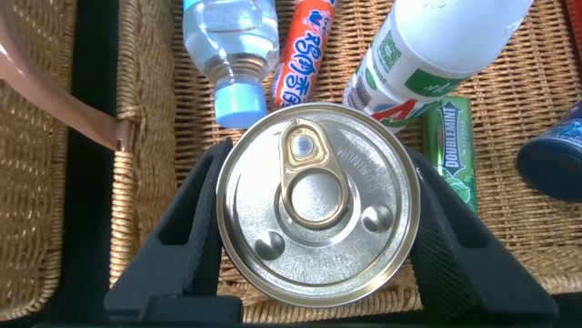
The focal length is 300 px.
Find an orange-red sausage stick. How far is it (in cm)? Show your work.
Pixel: (301, 55)
Edges: (285, 46), (322, 57)
Apparent size = √((322 − 285)² + (57 − 46)²) = 39 px
Real size ≈ 2.6 cm
Distance from the camera = focal length × real size / apparent size = 300 × 2.6 / 39 = 20.0 cm
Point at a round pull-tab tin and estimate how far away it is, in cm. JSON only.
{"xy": [318, 202], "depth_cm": 9.8}
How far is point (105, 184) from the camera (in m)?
0.211
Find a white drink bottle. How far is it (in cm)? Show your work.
Pixel: (427, 55)
Edges: (385, 20), (474, 73)
Apparent size = √((474 − 385)² + (73 − 20)²) = 104 px
Real size ≈ 4.6 cm
Distance from the camera = focal length × real size / apparent size = 300 × 4.6 / 104 = 13.3 cm
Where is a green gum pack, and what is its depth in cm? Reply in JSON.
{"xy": [452, 147], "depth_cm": 19.6}
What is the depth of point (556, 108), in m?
0.229
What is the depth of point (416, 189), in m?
0.100
